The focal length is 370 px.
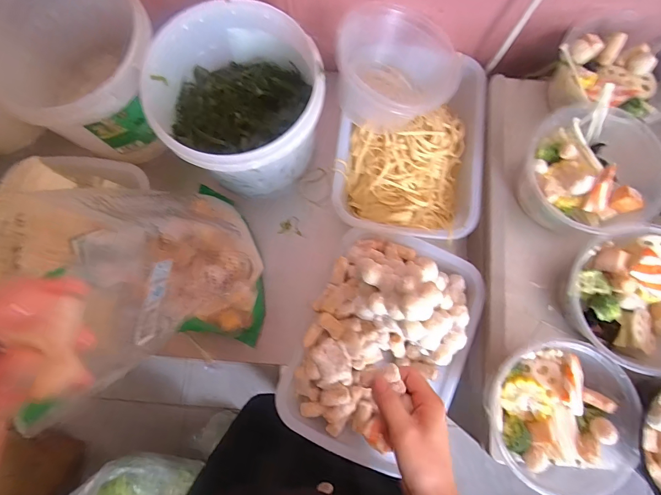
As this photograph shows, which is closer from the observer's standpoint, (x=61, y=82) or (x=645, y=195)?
(x=645, y=195)

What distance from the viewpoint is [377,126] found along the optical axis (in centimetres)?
54.3

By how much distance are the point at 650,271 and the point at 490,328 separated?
18.6cm

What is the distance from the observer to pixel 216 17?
1.585 feet

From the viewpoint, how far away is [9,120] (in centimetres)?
57.2

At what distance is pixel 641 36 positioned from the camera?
0.53 metres

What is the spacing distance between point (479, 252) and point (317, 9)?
0.41 metres

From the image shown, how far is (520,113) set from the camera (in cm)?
55.3

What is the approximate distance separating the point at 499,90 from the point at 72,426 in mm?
1612

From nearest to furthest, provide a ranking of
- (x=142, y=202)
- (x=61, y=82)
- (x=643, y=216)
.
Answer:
(x=142, y=202) → (x=643, y=216) → (x=61, y=82)

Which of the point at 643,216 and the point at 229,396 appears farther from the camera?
the point at 229,396

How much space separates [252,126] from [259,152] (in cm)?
9.9

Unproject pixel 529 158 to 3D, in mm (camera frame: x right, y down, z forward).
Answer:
(245, -110, 458)

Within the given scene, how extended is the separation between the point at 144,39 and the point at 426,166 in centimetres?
40.7

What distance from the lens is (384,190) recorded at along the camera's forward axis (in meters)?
0.57

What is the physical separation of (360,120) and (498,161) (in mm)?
207

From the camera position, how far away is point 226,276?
44.5 cm

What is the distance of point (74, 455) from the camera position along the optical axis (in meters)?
1.26

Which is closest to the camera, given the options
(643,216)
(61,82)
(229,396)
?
(643,216)

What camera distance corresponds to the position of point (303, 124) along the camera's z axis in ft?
1.41

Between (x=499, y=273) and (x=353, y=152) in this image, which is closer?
(x=499, y=273)

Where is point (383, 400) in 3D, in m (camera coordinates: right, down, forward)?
(0.052, 0.151, 0.365)

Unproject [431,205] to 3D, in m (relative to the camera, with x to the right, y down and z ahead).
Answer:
(0.153, -0.063, 0.565)
